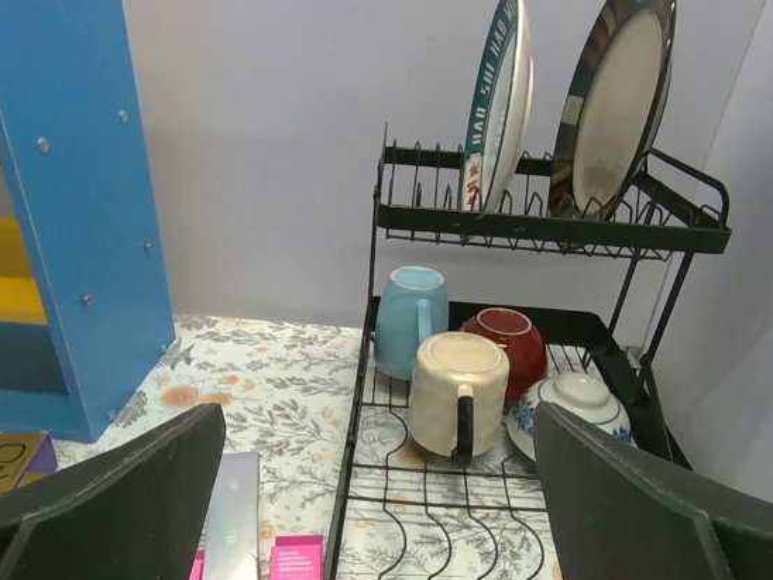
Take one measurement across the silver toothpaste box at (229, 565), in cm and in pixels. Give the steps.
Actual size ≈ 3.6 cm
Opposite edges: (203, 565), (257, 565)
Apparent size = 257 − 203 = 54 px
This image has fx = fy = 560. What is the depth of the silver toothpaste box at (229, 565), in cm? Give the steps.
Depth = focal length × actual size ÷ apparent size = 560 × 3.6 ÷ 54 = 37.3 cm
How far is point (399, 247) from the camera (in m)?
0.70
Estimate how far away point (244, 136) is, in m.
0.63
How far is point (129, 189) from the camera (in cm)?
53.9
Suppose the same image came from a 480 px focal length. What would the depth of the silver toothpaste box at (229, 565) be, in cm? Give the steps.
Depth = focal length × actual size ÷ apparent size = 480 × 3.6 ÷ 54 = 32.0 cm
